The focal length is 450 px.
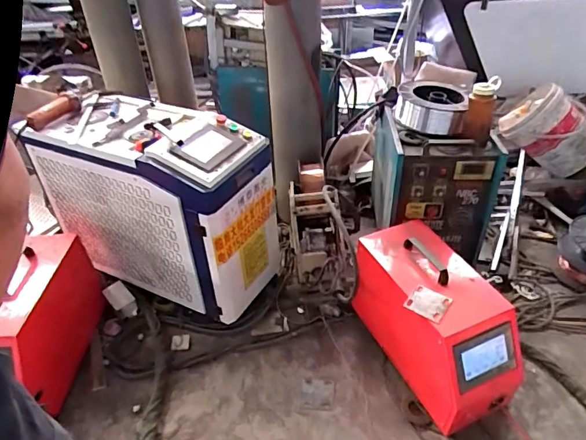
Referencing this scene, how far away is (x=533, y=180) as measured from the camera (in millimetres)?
2162

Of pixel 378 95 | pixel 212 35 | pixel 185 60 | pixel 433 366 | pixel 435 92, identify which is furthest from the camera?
pixel 185 60

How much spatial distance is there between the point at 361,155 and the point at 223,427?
4.835ft

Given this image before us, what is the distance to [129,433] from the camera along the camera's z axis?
1.37 m

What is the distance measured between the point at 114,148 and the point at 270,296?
80.2cm

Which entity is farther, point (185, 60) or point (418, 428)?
point (185, 60)

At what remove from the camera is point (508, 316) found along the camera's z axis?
1.30 metres

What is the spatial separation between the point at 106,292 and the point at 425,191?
48.49 inches

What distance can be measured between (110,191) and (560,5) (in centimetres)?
226.6

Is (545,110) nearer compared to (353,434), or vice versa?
(353,434)

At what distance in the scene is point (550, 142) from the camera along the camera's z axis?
2.03 metres

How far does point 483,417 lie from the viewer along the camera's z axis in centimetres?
135.2

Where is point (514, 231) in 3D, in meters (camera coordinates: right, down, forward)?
(0.983, 0.053, 1.983)

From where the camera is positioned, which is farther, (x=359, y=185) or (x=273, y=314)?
(x=359, y=185)

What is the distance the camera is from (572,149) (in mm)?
2000

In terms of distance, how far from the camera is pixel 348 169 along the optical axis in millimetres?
2297

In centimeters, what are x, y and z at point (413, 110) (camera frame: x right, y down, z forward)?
(42.9, -39.2, 159.8)

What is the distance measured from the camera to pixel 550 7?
87.14 inches

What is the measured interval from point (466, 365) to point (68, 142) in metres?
1.39

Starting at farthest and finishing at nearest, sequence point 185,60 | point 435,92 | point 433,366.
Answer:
point 185,60
point 435,92
point 433,366

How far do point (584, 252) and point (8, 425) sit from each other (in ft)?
6.14

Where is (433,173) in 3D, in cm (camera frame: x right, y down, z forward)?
(47.2, -15.7, 150.3)

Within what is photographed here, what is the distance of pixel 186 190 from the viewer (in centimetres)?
131.2
